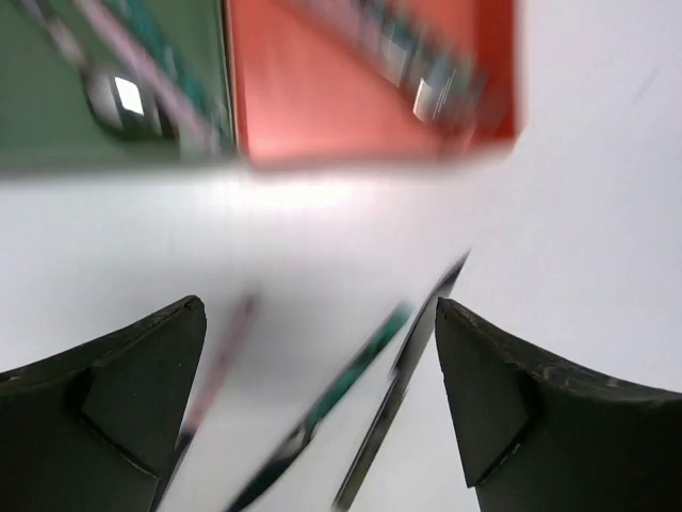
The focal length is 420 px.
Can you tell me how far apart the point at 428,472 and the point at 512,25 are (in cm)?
34.5

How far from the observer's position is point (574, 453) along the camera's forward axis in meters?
0.062

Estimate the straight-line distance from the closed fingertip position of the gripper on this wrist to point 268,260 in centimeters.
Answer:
16.3

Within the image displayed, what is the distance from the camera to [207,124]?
0.929 feet

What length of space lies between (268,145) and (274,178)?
0.023 metres

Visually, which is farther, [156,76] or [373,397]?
[373,397]

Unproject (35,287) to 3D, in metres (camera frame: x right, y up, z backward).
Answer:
(-0.204, -0.019, -0.284)

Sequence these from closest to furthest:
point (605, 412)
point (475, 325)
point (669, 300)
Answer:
point (605, 412)
point (475, 325)
point (669, 300)

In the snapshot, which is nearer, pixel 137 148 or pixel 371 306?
pixel 137 148

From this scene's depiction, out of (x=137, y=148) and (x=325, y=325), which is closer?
(x=137, y=148)

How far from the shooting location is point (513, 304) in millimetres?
343

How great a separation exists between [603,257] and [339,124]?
9.83 inches

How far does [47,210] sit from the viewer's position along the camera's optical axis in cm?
27.8

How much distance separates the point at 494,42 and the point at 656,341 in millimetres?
299

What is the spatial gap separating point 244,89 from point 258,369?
0.202 m

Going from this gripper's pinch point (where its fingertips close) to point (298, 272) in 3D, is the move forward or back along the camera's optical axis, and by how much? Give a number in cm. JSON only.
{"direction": "forward", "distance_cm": 16.2}

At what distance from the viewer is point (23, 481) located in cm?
6.7

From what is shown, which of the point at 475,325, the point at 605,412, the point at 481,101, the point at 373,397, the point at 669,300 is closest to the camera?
the point at 605,412

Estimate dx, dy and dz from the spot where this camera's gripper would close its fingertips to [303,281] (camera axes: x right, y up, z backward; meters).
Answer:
(-0.017, 0.001, -0.163)

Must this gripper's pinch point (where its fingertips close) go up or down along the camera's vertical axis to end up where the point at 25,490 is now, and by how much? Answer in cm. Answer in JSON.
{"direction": "down", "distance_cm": 2.1}

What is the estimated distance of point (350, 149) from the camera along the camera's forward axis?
0.987 ft

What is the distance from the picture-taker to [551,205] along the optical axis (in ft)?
1.103

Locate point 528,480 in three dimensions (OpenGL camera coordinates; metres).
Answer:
(0.036, -0.041, -0.077)

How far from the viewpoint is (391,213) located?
0.316 meters

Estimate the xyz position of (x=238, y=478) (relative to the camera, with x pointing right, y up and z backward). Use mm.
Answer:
(-75, -172, -327)

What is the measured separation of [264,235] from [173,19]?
154mm

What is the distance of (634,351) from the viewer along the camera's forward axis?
36.9cm
